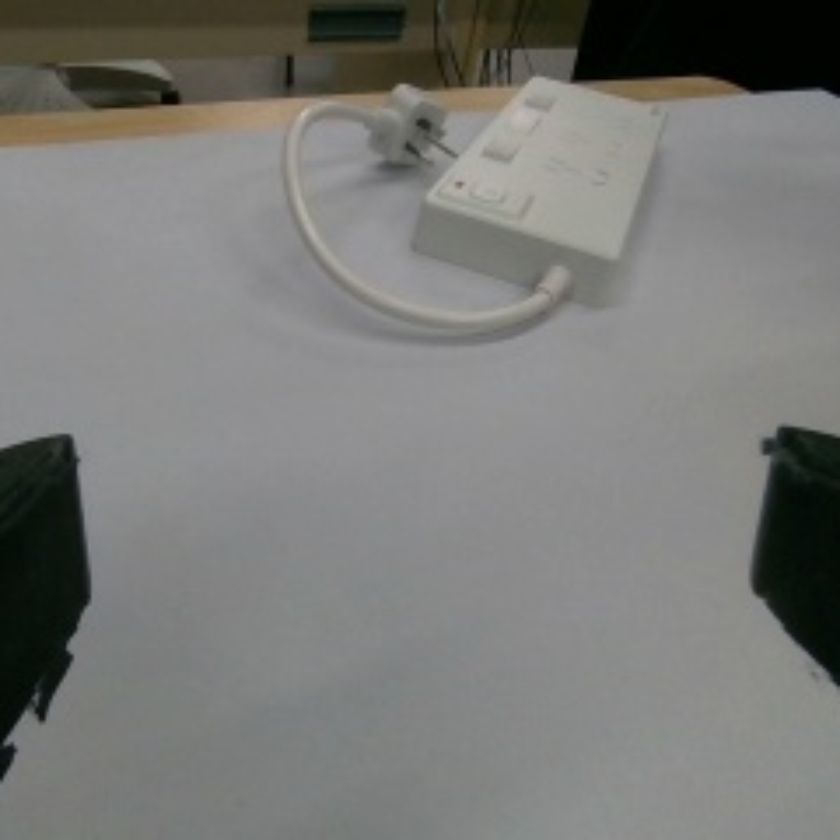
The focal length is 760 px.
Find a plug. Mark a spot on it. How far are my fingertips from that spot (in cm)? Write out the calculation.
Where the fingertips would meet: at (404, 470), depth ≈ 11.4 cm
Plug: at (407, 120), depth ≈ 37.5 cm
Ahead = object depth - fingertip depth = 37.5 - 11.4 = 26.1 cm
Right of the fingertips ≈ 2.4 cm
Down from the fingertips ≈ -15.6 cm
Straight-line distance = √(ahead² + right² + down²) = √(26.1² + 2.4² + (-15.6)²) = 30.5 cm
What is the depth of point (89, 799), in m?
0.155
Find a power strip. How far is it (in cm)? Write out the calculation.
Pixel: (533, 201)
Edges: (463, 153), (635, 211)
Size in the image = √((635 - 463)² + (211 - 153)²) = 182 px
True size ≈ 8.5 cm
Distance = focal length × true size / size in the image = 760 × 8.5 / 182 = 35.5 cm
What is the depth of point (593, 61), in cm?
119.1
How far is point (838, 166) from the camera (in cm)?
48.8
